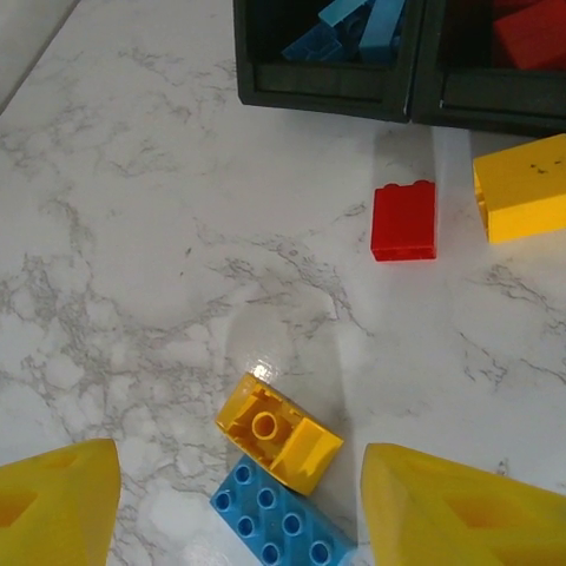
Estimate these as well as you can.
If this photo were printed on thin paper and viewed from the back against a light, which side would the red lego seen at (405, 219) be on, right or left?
left

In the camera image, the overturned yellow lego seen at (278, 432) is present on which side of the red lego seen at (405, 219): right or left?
left

